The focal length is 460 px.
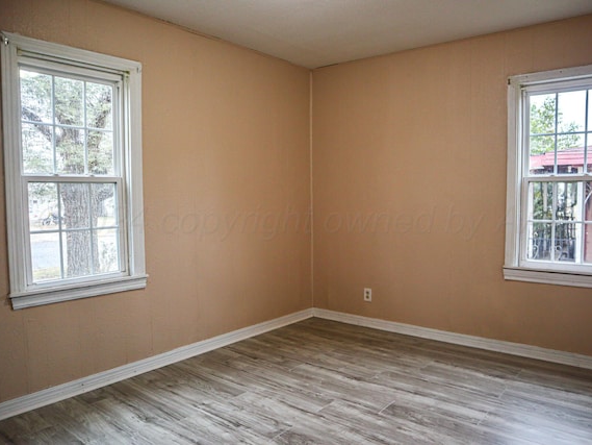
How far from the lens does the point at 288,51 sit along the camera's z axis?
432cm

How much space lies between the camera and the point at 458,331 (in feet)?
13.4

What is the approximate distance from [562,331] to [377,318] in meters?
1.64

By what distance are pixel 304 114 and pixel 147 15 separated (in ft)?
6.42

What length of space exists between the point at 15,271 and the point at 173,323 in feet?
4.10

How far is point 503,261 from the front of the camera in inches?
151

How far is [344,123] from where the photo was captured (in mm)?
4729

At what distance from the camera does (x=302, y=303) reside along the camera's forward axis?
196 inches

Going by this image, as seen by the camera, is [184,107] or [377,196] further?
[377,196]

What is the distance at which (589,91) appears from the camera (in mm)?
3457

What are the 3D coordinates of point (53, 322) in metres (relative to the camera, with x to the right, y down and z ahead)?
(-1.57, 0.65, 3.01)

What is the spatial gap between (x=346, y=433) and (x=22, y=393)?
6.56 ft

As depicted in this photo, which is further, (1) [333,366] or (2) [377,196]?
(2) [377,196]

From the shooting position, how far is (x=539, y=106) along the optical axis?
12.1ft

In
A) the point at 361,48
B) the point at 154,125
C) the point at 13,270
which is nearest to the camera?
the point at 13,270

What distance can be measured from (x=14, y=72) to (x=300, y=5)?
1888 millimetres

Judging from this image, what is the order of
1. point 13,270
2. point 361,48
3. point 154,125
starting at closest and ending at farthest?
point 13,270, point 154,125, point 361,48

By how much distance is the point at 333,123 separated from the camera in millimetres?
4817

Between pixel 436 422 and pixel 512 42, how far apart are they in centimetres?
297

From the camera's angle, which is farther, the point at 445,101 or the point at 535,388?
the point at 445,101

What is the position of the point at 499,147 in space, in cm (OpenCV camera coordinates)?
(170, -62, 380)

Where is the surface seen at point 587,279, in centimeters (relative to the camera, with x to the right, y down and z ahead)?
(220, 43, 344)

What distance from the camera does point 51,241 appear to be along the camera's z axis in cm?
304
